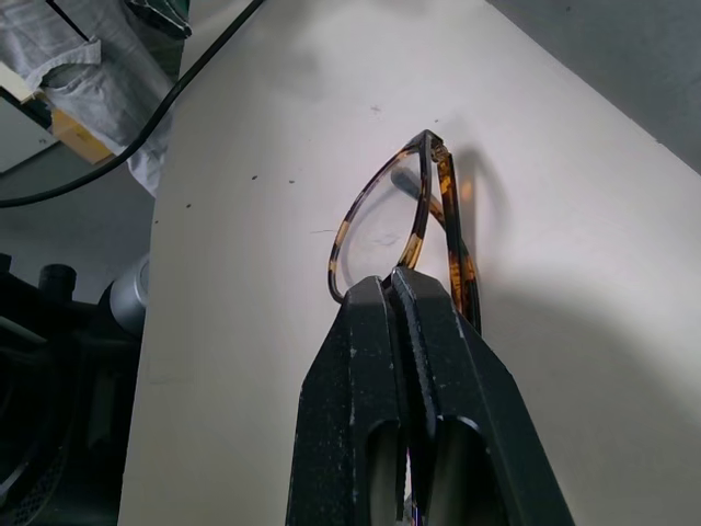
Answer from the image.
The distance from the camera to the lenses seen at x=378, y=226 comes out to 0.167 m.
In the real scene, the lenses seen at x=378, y=226 and the spot at x=599, y=356 are separated by 0.086 m, point to point.
Looking through the camera, the spot at x=382, y=248 is about 0.160 m away.
From the lens, the spot at x=599, y=356 is about 0.110 m away.
In camera coordinates, the spot at x=257, y=370 has a depth of 0.163 m.
The scene depth at the spot at x=505, y=333 is 0.125 m.
Relative to the camera, the spot at x=204, y=380 sits at a depth of 0.173 m.
The distance from the camera to the spot at x=203, y=406 comes out to 0.167 m.
